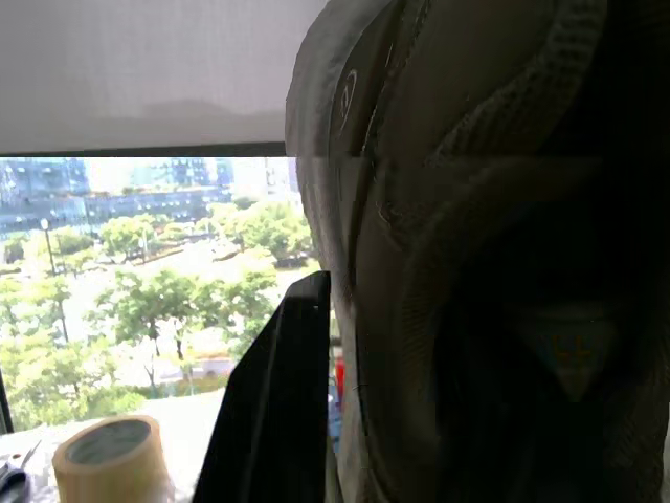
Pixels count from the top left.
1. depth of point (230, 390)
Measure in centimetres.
Approximately 6.6 centimetres
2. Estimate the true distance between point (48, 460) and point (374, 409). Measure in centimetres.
Approximately 56.6 centimetres
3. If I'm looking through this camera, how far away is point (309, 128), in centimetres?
Approximately 11.8 centimetres
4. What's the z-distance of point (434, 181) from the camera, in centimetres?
Approximately 6.2 centimetres
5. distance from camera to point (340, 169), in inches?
Approximately 3.7 inches
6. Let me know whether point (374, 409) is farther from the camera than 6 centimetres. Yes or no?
Yes
